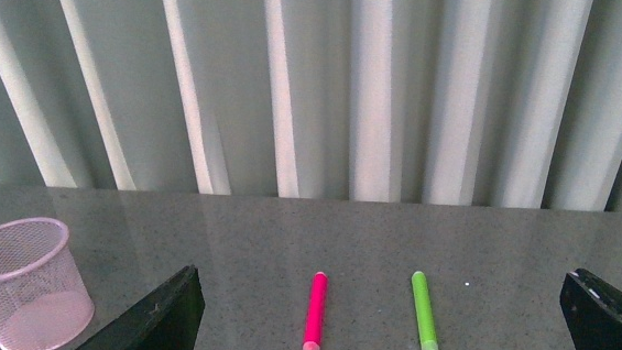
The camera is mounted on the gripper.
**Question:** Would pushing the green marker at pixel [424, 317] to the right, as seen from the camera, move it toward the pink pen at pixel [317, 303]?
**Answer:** no

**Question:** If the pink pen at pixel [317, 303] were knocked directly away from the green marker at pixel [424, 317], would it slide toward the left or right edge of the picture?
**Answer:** left

